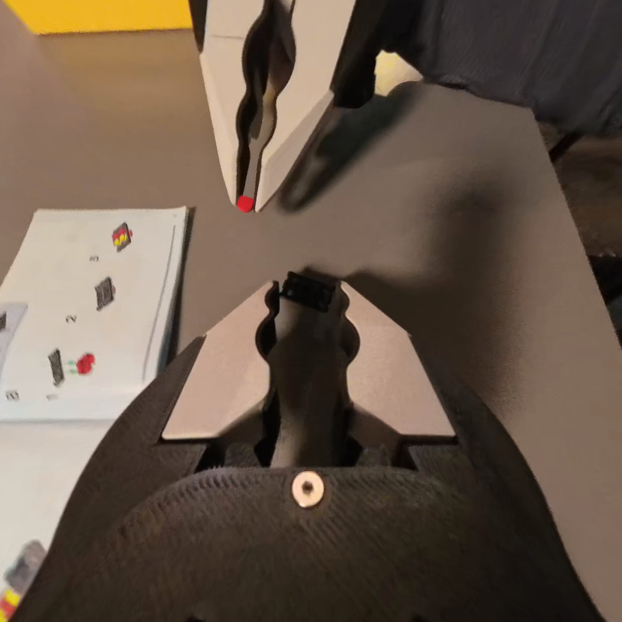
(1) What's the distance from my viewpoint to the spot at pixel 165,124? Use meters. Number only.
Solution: 0.206
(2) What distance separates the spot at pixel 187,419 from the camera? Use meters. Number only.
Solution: 0.067
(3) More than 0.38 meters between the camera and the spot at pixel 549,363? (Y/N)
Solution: N
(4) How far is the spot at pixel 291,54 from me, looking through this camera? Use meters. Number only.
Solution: 0.153
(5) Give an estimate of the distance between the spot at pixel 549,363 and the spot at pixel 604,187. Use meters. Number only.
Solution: 1.506
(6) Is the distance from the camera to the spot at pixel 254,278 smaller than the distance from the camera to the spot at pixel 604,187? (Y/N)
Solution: Y
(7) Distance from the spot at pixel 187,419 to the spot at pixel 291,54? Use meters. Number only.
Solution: 0.198
